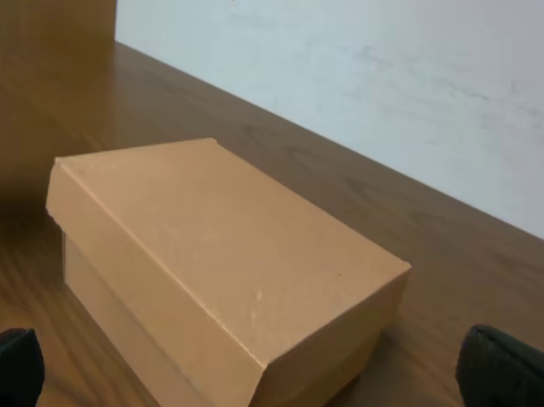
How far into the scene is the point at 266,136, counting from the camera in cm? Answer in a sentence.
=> The depth is 68.1 centimetres.
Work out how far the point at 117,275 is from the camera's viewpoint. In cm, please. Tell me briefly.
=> 24.3 centimetres.
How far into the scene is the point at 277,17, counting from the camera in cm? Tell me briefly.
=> Maybe 72.6 centimetres.
